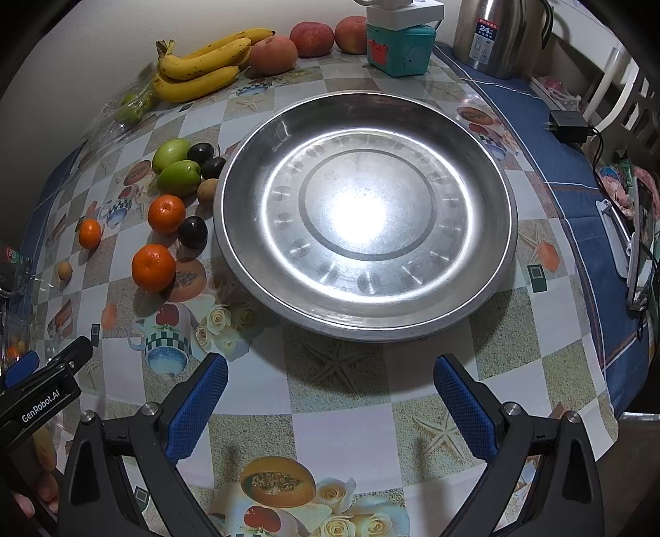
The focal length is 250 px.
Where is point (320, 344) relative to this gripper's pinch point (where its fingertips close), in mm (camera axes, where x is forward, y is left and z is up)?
(39, 7, -4)

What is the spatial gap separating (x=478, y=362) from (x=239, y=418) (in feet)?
0.579

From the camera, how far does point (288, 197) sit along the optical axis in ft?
0.669

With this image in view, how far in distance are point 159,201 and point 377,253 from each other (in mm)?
196

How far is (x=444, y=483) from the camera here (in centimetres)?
12.4

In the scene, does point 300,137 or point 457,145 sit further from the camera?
point 300,137

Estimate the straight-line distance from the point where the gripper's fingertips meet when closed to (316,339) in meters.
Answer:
0.041

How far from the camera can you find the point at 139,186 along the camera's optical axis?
235mm

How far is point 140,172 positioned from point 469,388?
39.2 centimetres

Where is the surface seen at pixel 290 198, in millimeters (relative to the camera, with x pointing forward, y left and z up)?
(203, 32, 72)

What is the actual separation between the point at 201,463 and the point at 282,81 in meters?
0.444

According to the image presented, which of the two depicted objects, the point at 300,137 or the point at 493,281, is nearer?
the point at 493,281

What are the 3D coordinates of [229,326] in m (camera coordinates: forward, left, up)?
(0.176, 0.073, -0.032)

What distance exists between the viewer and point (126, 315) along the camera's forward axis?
0.185m

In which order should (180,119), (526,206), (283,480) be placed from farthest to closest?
(180,119) > (526,206) > (283,480)

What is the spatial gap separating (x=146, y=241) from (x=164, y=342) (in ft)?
0.358

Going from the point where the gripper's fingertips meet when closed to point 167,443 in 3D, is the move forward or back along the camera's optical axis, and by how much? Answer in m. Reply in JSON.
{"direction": "back", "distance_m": 0.076}

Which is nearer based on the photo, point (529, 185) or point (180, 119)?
point (529, 185)

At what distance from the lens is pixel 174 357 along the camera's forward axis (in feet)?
0.562

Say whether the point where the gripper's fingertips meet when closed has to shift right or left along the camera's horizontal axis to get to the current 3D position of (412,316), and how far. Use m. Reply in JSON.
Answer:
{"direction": "right", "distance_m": 0.052}

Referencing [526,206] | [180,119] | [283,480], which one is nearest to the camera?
[283,480]

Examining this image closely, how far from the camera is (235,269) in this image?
0.153 m

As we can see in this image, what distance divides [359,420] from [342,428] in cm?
1.2

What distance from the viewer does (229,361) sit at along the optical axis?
169 mm

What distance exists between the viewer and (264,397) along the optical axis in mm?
159

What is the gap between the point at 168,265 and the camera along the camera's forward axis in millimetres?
174

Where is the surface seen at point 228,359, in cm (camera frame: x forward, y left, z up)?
(16.9, 7.3, -5.5)
